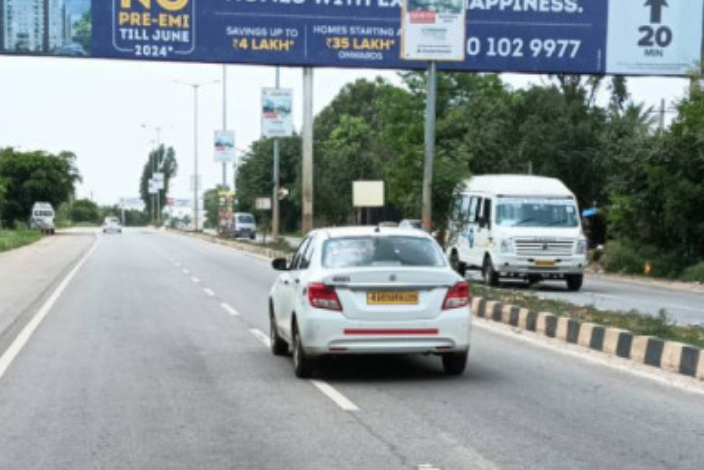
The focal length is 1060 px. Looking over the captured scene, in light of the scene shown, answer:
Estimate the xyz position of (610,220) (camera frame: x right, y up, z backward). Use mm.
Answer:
(8908, 510, -37441)

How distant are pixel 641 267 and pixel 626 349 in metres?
23.5

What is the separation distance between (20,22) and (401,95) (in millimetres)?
45918

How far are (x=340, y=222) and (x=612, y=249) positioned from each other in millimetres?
40136

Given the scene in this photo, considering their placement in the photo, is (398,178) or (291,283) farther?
(398,178)

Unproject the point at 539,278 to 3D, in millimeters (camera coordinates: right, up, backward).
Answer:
(4668, -1082, -26924)

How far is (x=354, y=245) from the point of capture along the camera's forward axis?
36.3 feet

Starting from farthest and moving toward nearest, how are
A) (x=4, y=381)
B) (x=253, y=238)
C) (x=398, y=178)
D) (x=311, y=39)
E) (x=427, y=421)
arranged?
1. (x=253, y=238)
2. (x=398, y=178)
3. (x=311, y=39)
4. (x=4, y=381)
5. (x=427, y=421)

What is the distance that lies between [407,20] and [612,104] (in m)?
34.3

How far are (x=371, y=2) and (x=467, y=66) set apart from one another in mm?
3418

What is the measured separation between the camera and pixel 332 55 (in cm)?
3159

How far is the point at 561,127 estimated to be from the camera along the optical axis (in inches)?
1832

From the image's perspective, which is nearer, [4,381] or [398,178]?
[4,381]

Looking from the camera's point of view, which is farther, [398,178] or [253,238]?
[253,238]

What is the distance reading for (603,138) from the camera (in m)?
38.5

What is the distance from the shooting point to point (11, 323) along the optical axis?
16.2 m

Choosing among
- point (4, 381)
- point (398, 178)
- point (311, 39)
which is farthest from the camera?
point (398, 178)

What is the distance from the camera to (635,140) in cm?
3481

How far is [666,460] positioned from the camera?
23.8ft

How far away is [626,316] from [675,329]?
1704 mm

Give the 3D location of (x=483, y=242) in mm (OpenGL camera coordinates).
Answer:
(3170, -172, -25998)

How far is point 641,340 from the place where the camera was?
1267 centimetres

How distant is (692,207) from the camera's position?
32.5m
